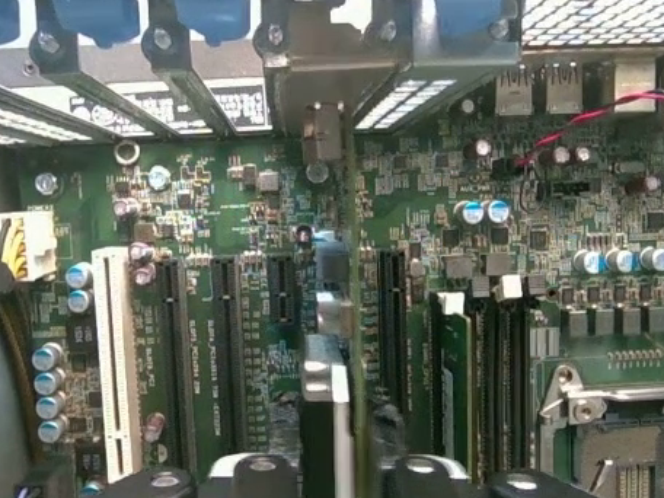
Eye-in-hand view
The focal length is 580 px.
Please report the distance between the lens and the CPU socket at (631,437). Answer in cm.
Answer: 23.0
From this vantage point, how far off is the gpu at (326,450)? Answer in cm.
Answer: 14.8
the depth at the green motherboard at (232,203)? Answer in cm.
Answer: 21.3
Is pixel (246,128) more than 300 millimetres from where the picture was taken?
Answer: No
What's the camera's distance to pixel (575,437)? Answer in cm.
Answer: 22.8
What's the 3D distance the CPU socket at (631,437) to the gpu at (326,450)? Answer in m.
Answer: 0.146
